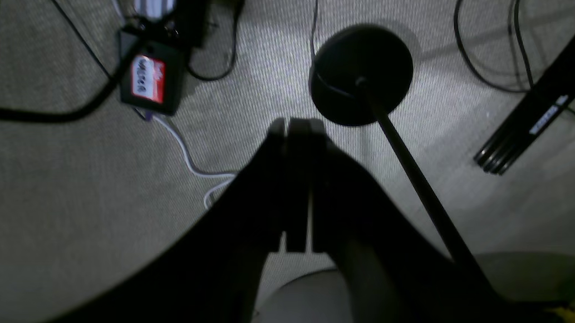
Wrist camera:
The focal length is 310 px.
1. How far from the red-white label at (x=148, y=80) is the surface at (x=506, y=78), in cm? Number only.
76.7
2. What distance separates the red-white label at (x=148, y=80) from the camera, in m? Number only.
0.549
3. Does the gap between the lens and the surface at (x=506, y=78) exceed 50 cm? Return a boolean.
True
